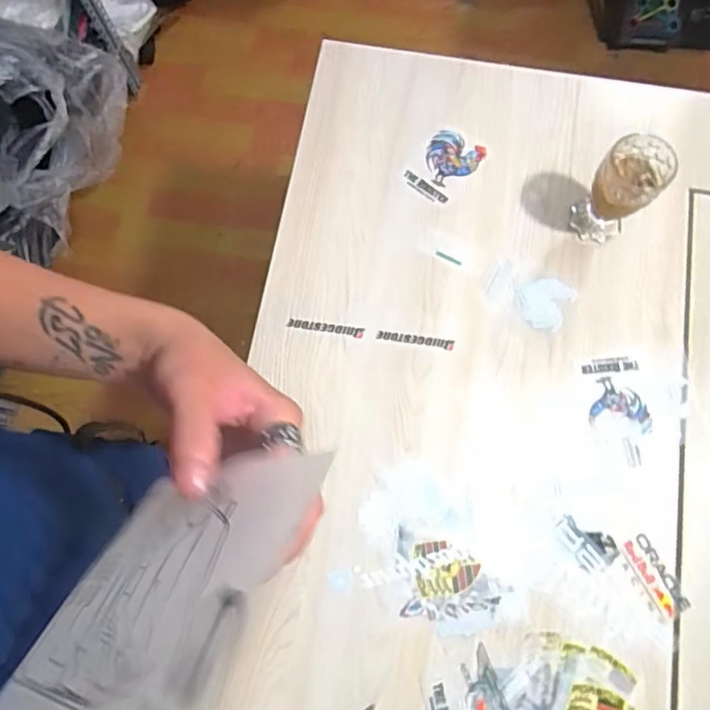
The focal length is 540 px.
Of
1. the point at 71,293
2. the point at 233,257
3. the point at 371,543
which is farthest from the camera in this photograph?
the point at 233,257

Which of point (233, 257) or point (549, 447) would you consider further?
point (233, 257)

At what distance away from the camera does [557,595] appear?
59.9cm

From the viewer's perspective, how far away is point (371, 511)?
0.63 m

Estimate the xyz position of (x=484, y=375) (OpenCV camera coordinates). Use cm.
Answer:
(15.9, 2.5, 66.3)

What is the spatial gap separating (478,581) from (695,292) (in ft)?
1.50

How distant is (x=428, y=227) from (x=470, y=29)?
4.407 ft

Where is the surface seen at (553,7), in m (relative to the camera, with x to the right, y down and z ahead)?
(0.591, -1.034, 1.618)

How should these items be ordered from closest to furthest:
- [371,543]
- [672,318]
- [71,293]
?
[71,293], [371,543], [672,318]

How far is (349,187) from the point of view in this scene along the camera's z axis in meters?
0.71

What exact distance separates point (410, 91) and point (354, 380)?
0.41 meters

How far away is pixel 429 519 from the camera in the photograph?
2.047ft

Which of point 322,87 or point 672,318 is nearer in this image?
point 672,318

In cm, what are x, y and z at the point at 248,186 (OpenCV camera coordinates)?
(-32.0, -50.5, 162.7)

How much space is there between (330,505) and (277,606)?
12.3 cm

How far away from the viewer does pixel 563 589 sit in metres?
0.60

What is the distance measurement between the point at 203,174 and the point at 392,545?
1364mm

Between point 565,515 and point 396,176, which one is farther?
point 396,176

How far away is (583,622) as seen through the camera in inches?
23.24

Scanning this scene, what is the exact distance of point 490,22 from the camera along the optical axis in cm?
168.2

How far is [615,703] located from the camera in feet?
1.87

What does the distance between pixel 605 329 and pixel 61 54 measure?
1318 mm

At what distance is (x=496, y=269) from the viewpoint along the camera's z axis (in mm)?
690
